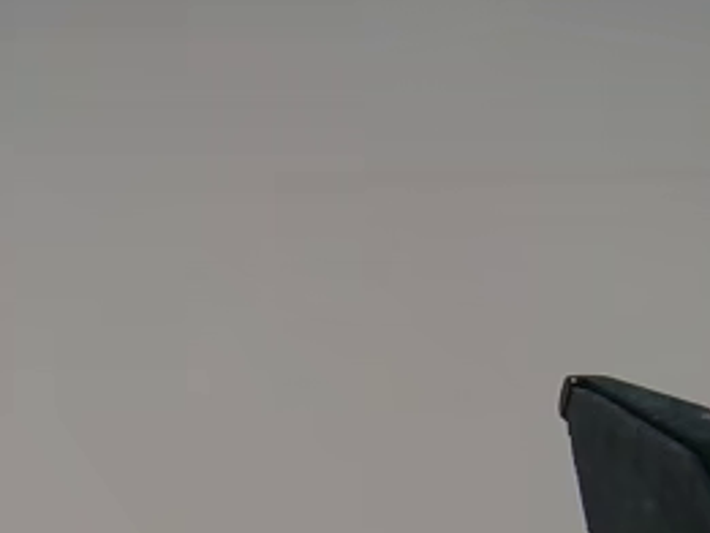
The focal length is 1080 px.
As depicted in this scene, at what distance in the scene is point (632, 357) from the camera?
32.7 centimetres

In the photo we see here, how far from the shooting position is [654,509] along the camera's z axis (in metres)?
0.107

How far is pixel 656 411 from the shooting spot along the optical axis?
112 mm

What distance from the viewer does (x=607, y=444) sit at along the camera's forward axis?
0.118 metres
